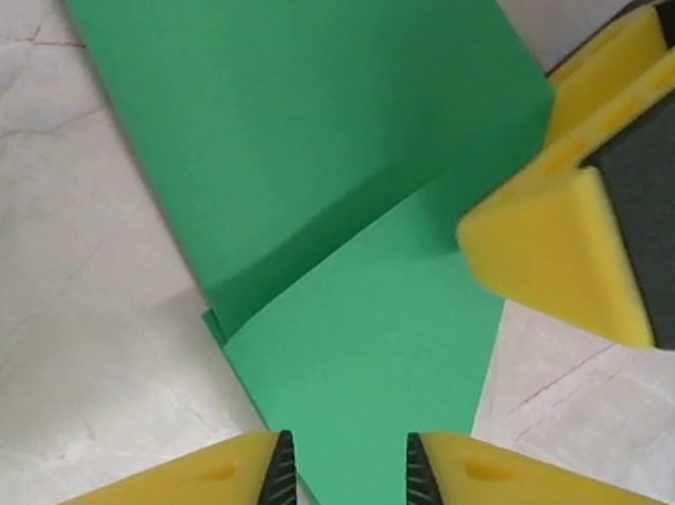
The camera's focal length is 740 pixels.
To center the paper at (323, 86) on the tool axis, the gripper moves 0.5 centimetres left and 2.0 centimetres up.
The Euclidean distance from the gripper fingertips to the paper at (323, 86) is 9.6 centimetres.
